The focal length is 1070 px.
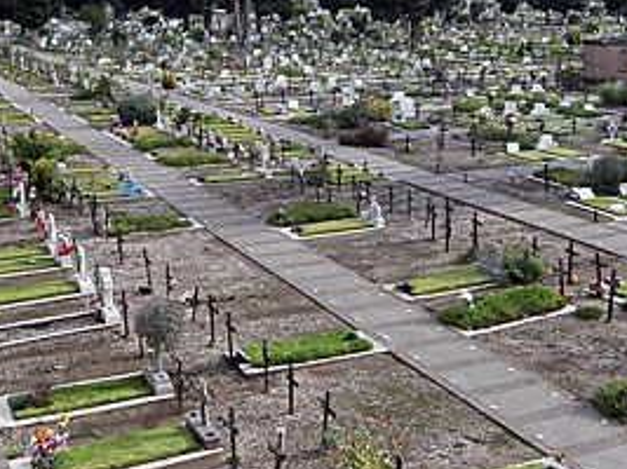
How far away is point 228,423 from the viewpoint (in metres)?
14.6

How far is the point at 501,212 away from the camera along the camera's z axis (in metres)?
28.4

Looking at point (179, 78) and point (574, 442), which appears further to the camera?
point (179, 78)

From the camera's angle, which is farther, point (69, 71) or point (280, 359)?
point (69, 71)

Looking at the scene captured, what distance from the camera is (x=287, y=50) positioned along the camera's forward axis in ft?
254

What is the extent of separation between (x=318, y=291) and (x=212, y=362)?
439 centimetres

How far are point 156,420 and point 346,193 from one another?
660 inches

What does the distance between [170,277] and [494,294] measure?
21.8 ft

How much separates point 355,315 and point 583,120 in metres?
27.6

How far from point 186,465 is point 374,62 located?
2281 inches

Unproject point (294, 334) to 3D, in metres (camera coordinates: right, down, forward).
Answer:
(-0.33, 1.73, 18.68)

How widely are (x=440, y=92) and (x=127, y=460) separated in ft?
140

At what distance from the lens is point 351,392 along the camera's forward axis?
15982 millimetres

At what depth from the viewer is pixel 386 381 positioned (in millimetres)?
16471

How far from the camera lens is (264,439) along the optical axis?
564 inches

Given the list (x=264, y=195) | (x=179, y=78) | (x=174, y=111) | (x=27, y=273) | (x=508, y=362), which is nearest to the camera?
(x=508, y=362)

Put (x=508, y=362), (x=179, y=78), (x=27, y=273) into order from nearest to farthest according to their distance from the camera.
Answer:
(x=508, y=362) → (x=27, y=273) → (x=179, y=78)

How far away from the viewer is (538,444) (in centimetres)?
1411

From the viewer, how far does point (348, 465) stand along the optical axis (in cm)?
1238

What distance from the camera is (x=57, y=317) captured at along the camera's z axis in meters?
19.3

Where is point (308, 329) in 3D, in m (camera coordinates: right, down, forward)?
(-0.09, 1.68, 18.97)

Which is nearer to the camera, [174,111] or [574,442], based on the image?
[574,442]

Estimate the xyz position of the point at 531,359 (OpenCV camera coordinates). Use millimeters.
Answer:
(3506, 2012, 17244)
